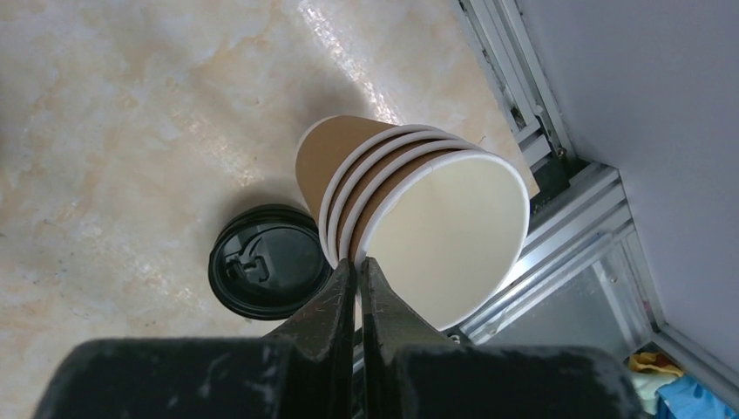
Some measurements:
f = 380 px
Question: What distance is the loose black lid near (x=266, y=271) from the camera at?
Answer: 29.1 centimetres

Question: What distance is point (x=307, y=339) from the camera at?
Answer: 7.3 centimetres

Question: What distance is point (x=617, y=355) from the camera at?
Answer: 50.3 centimetres

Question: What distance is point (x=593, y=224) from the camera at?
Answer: 39.5 centimetres

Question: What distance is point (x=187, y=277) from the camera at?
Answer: 30.2 centimetres

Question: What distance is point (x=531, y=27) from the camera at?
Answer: 32.6 centimetres

